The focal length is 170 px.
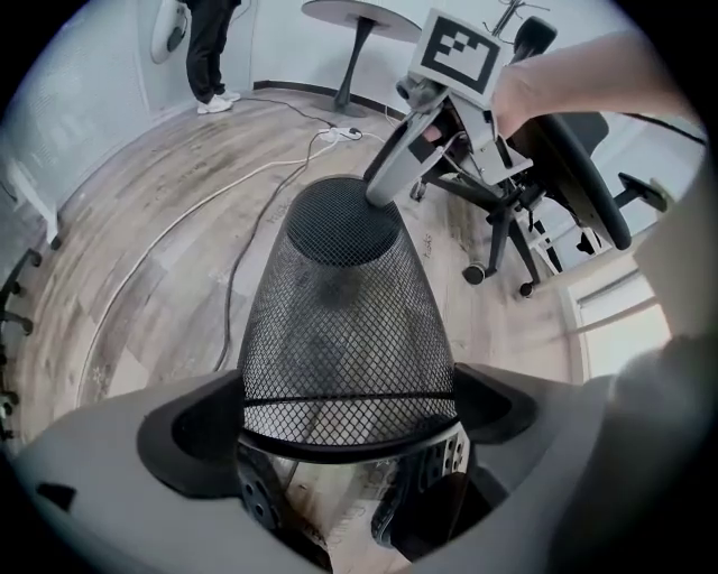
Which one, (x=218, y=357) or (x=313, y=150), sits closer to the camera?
(x=218, y=357)

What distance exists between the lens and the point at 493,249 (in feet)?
1.400

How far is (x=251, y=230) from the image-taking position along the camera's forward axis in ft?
1.090

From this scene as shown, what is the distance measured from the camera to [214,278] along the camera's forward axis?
26.9 cm

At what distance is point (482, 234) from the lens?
0.641 meters

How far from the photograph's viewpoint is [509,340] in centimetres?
42.8

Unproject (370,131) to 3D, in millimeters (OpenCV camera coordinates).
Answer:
(92, -961, 809)

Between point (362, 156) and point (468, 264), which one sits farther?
point (362, 156)

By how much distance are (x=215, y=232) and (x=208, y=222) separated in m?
0.046

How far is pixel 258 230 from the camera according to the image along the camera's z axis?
337 millimetres

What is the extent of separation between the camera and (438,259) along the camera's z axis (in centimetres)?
46.6

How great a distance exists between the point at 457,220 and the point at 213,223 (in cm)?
82.0

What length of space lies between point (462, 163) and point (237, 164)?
63.1cm

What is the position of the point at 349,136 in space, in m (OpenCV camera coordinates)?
(-0.029, -0.705, 0.622)

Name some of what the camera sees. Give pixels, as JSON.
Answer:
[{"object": "wastebasket", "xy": [343, 326]}]

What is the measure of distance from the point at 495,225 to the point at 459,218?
0.176 metres

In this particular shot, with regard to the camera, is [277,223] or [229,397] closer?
[229,397]

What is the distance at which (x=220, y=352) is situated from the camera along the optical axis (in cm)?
22.6
